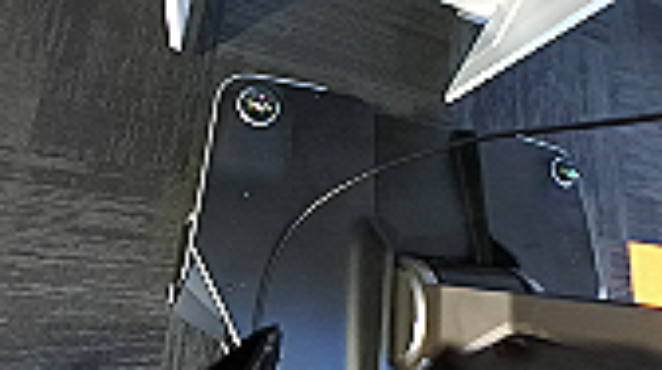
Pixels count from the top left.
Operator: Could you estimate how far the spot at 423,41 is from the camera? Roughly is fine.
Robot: Roughly 36 in.
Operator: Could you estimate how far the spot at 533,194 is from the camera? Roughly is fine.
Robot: Roughly 23 in.
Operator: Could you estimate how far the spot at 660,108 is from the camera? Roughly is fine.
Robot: Roughly 48 in.
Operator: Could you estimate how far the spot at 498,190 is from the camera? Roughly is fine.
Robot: Roughly 22 in.
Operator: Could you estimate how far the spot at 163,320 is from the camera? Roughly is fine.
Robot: Roughly 24 in.
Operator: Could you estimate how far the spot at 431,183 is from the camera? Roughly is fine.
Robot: Roughly 22 in.
